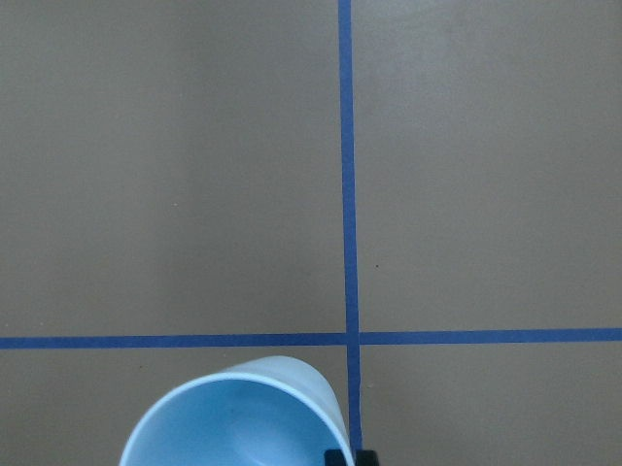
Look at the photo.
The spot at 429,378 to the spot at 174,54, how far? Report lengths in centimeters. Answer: 33.1
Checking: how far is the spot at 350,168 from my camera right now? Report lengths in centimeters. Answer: 35.6
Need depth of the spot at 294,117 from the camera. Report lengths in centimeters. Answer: 35.9
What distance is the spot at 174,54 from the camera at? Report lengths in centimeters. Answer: 36.8
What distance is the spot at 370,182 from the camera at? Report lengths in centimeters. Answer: 35.4
